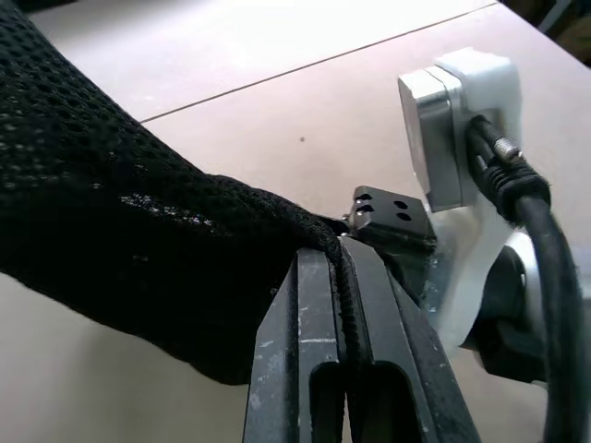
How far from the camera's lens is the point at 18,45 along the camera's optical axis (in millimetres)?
110

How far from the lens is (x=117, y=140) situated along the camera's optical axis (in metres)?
0.099

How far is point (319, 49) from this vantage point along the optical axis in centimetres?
32.0

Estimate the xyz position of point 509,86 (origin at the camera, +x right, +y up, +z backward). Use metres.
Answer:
(0.061, 0.039, -0.104)

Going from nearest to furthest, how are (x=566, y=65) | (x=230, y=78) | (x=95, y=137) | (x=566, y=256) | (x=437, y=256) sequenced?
(x=566, y=256)
(x=95, y=137)
(x=437, y=256)
(x=230, y=78)
(x=566, y=65)

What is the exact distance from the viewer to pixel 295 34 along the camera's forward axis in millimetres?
321

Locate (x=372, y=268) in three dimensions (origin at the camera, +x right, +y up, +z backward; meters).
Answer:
(0.016, -0.009, -0.077)

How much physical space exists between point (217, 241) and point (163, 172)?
24 mm

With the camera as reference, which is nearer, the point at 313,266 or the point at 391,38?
the point at 313,266

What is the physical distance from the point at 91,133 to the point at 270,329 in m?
0.074

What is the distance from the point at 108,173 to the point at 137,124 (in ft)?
0.064

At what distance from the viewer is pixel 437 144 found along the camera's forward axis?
0.365 ft

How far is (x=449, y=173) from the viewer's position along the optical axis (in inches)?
4.58

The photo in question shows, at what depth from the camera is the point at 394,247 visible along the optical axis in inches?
5.24

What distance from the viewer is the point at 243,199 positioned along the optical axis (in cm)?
10.0

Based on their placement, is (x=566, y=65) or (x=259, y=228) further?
(x=566, y=65)

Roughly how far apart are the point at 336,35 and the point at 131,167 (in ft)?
0.988

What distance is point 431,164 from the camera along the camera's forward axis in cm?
11.5

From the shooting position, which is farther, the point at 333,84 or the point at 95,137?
the point at 333,84

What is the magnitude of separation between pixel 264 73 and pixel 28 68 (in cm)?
19.9

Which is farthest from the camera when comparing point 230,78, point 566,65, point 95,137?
point 566,65

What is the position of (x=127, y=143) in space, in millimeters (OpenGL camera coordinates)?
(-46, 22, -100)

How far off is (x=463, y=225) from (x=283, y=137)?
15.4 cm
